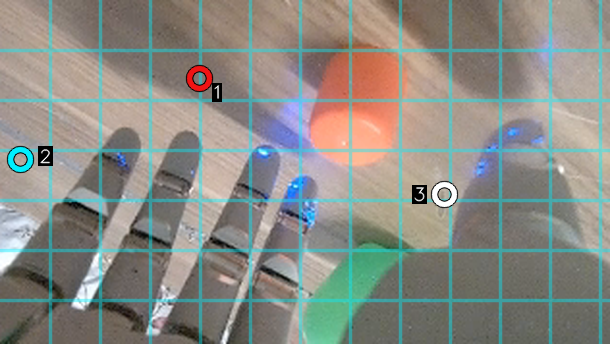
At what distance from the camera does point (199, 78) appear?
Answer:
I'd say 18.1 centimetres.
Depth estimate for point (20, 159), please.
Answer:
It's 32.3 centimetres away.
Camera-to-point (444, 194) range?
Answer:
Looks like 20.2 centimetres.
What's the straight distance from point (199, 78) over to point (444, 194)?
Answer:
My estimate is 11.4 centimetres.
